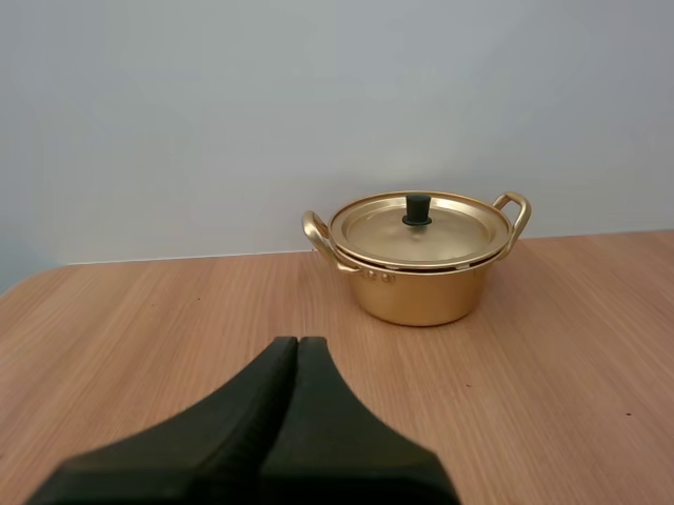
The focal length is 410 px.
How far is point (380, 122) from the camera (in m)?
0.444
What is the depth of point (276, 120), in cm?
43.5
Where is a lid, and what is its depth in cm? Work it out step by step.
Position in the image: (411, 230)
Opposite edges: (331, 230), (511, 230)
Span in pixels = 511 - 331 = 180 px
Actual span ~ 16.2 cm
Depth = focal length * actual span / span in pixels = 410 * 16.2 / 180 = 36.9 cm
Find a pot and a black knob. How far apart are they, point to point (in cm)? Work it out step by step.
Pot: pixel (415, 253), depth ~ 34.1 cm
Black knob: pixel (417, 202), depth ~ 37.1 cm
Gap in the image plane ~ 4.6 cm
Depth gap = 37.1 - 34.1 = 3.0 cm
Distance = sqrt(gap in the image plane**2 + depth gap**2) = sqrt(4.6**2 + 3.0**2) = 5.5 cm
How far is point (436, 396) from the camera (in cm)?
29.6
